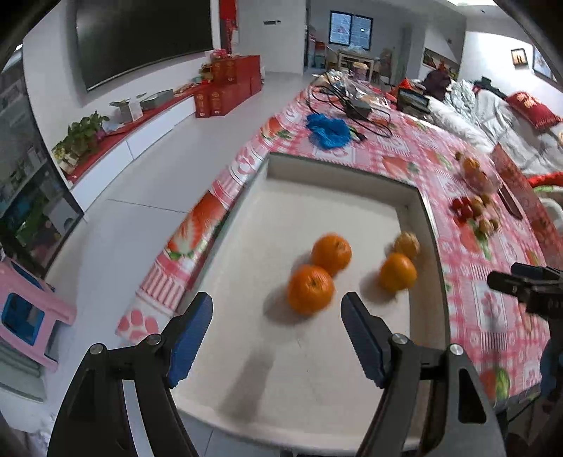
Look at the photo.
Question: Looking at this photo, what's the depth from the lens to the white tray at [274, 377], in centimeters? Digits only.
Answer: 13.8

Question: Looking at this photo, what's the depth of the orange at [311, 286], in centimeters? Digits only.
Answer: 15.3

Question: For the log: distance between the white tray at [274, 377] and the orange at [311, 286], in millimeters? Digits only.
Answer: 75

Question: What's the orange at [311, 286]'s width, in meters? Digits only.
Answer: 0.034

